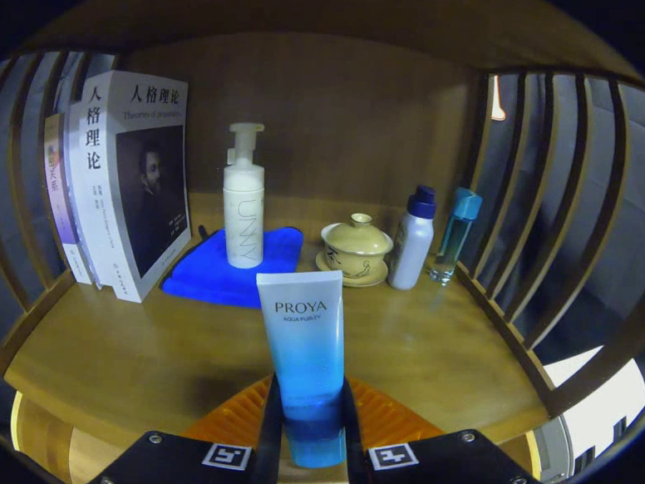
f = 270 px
[INFO] less depth (the spot at 466,248 vs the pump bottle seen at 243,204): the pump bottle seen at 243,204
[INFO] less depth (the lidded cup seen at 357,248 vs the tube seen at 303,345): the tube
[INFO] less depth (the cloth seen at 224,274 vs the tabletop seen at 146,353): the tabletop
[INFO] less depth (the spot at 91,351 vs the spot at 371,295): the spot at 91,351
[INFO] less depth (the spot at 451,178 vs the spot at 502,143): the spot at 502,143
